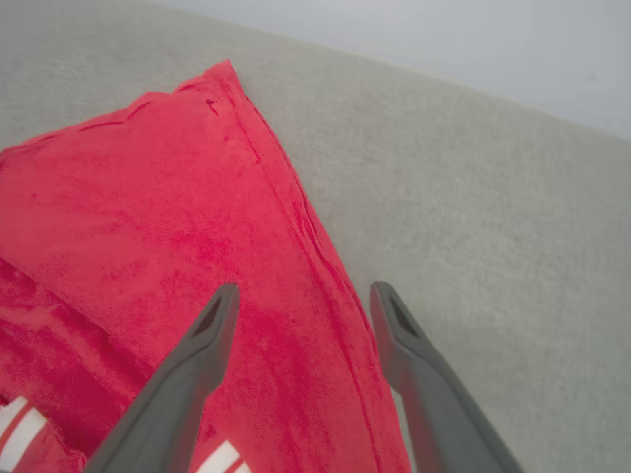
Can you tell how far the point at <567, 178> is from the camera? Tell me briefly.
The point at <567, 178> has a depth from the camera of 261 millimetres.
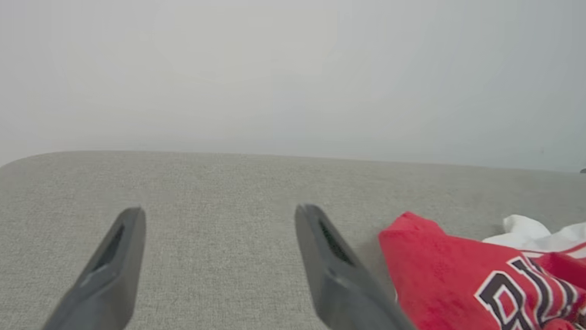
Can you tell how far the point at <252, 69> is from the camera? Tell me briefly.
The point at <252, 69> has a depth from the camera of 605 millimetres.
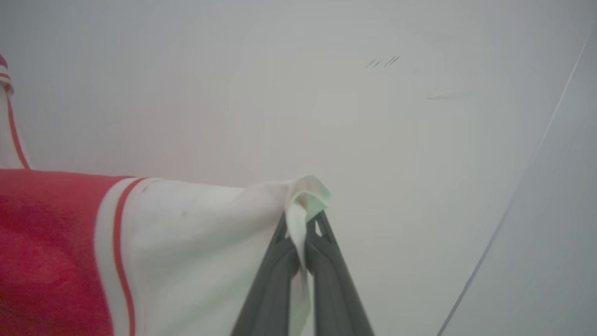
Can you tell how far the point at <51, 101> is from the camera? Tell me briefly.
The point at <51, 101> has a depth from the camera of 338 millimetres.
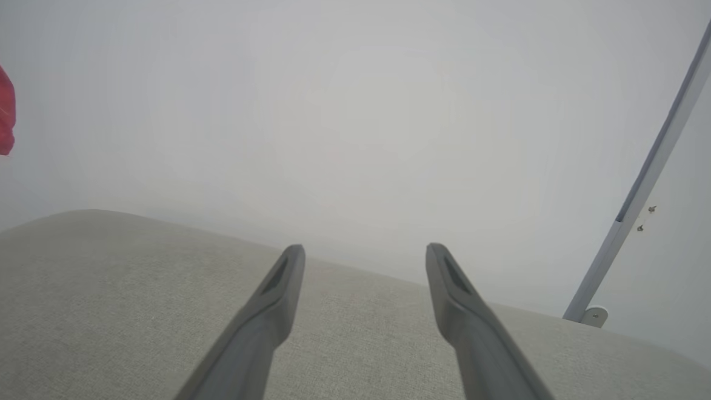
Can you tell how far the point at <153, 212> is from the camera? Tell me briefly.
The point at <153, 212> has a depth from the camera of 732 millimetres.
